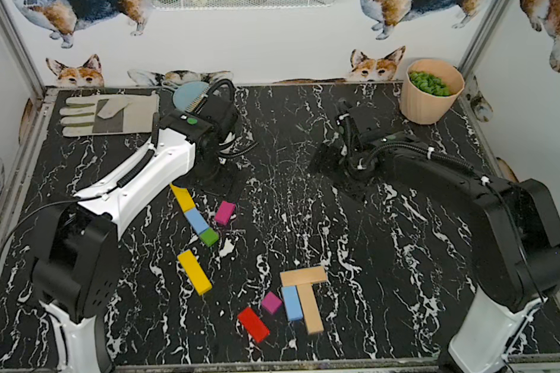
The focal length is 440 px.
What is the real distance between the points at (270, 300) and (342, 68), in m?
0.679
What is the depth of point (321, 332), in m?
0.831
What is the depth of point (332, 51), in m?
1.210
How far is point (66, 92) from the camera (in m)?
1.274
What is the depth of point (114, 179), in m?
0.544
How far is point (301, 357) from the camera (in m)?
0.803
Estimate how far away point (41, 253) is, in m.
0.502
